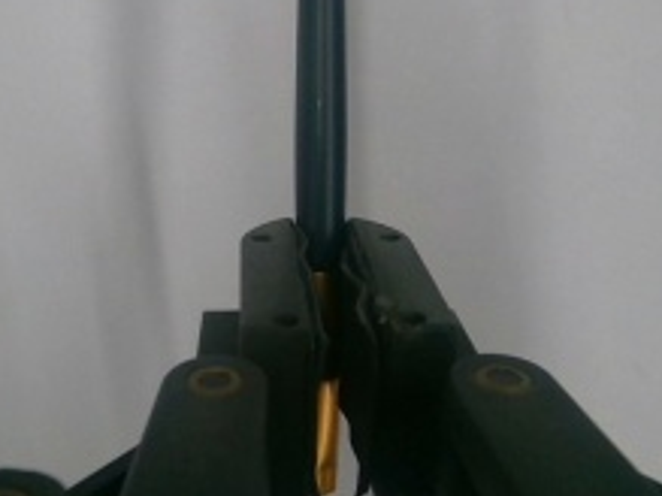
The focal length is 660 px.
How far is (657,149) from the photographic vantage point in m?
0.19

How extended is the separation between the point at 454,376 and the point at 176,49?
11.4cm

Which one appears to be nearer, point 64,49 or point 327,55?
point 327,55

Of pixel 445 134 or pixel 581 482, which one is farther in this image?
pixel 445 134

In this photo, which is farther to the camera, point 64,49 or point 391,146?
point 391,146

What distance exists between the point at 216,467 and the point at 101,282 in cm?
10.8

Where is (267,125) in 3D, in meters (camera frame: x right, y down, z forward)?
(-0.016, -0.030, 0.162)

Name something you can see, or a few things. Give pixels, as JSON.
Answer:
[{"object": "pen", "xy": [321, 52]}]

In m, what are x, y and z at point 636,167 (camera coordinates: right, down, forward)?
(0.085, -0.023, 0.193)

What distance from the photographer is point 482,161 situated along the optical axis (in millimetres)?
180

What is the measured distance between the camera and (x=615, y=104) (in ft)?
0.62

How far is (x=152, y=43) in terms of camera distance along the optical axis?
0.15 metres

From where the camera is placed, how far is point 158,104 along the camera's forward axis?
6.07 inches

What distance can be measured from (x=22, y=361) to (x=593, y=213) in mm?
156

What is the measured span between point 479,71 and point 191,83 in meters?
0.08

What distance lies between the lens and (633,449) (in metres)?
0.20

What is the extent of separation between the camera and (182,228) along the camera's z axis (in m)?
0.16

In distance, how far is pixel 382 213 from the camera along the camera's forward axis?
173mm
